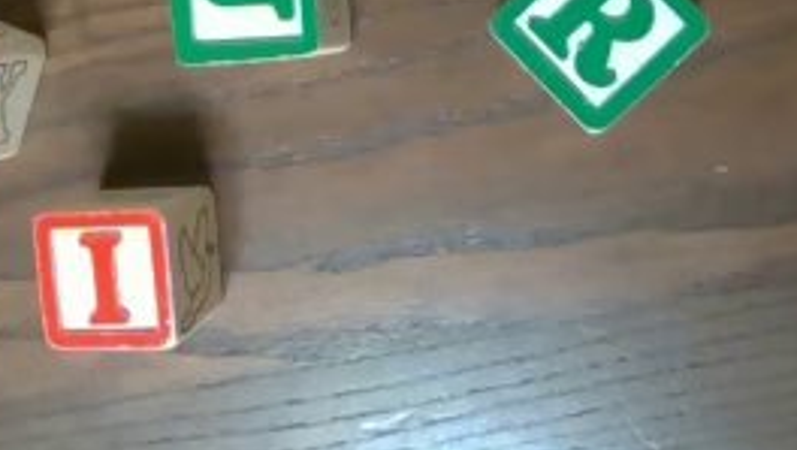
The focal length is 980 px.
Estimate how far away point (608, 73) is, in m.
0.182
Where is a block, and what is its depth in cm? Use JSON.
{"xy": [602, 28], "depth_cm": 18.1}
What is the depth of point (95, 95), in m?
0.234
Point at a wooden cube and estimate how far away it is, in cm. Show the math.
Position in the image: (131, 249)
Opposite edges: (41, 275), (222, 265)
Size in pixels = √((222 - 41)² + (275 - 265)²) = 181 px
Physical size ≈ 4.0 cm
Distance from the camera = focal length · physical size / size in pixels = 980 · 4.0 / 181 = 21.7 cm
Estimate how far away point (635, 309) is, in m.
0.216
